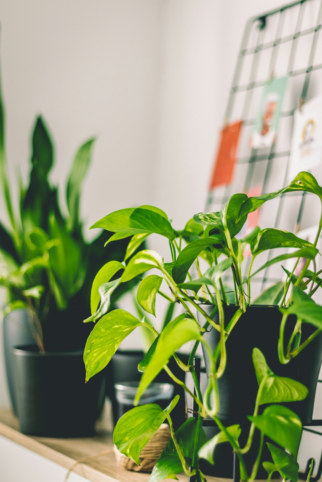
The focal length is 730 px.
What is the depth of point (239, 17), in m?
1.274
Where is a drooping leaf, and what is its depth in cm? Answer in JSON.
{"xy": [78, 181], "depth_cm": 120.5}
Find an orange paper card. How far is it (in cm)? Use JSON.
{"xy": [226, 155], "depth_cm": 124.8}
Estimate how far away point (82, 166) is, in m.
1.204
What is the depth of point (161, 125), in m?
1.493
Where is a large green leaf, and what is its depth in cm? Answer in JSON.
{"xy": [38, 180], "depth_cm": 117.4}
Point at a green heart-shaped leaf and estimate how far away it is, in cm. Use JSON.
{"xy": [167, 348], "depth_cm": 70.5}
